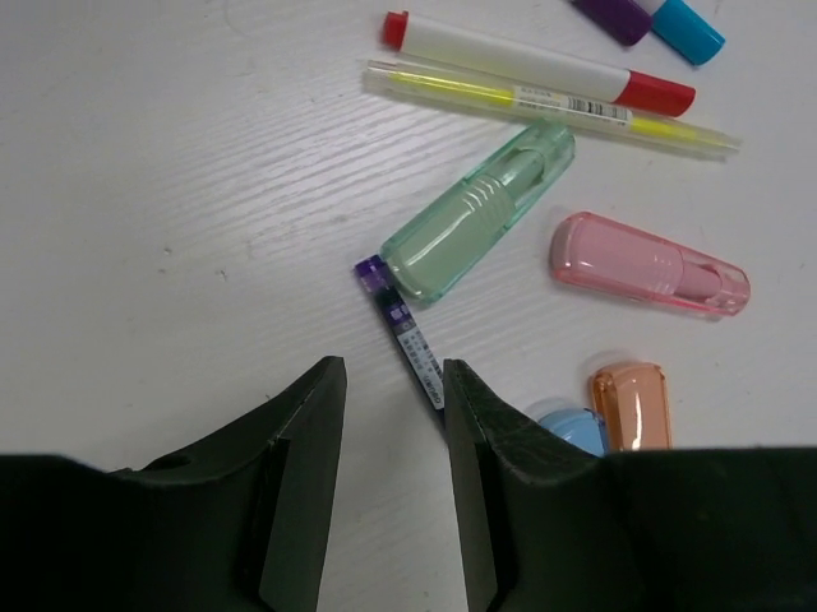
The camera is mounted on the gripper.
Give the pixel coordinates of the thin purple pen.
(406, 329)
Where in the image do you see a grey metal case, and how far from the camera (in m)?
not in this picture
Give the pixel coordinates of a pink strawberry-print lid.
not in this picture
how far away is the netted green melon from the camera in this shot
netted green melon not visible
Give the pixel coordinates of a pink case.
(649, 264)
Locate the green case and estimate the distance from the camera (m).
(479, 211), 0.174 m
